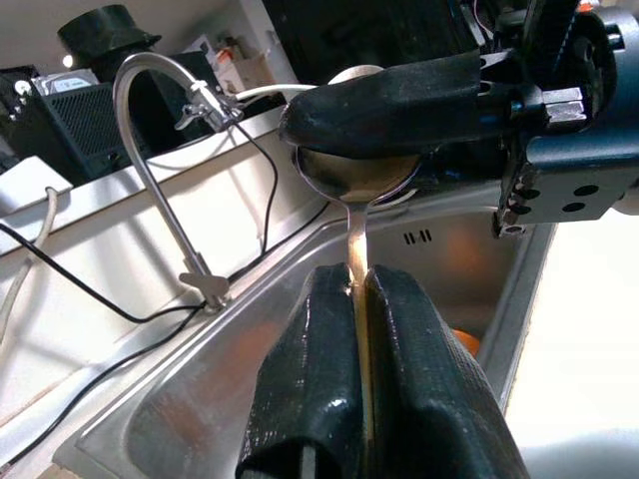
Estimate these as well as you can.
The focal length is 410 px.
Estimate how far pixel [252, 41] lies from pixel [623, 321] in the physical scene.
approx 82.2 centimetres
I need to know if pixel [436, 90] is closer than 5 centimetres to the camera. Return a boolean.
false
Need depth of pixel [285, 204] from the camera.
82.1 centimetres from the camera.
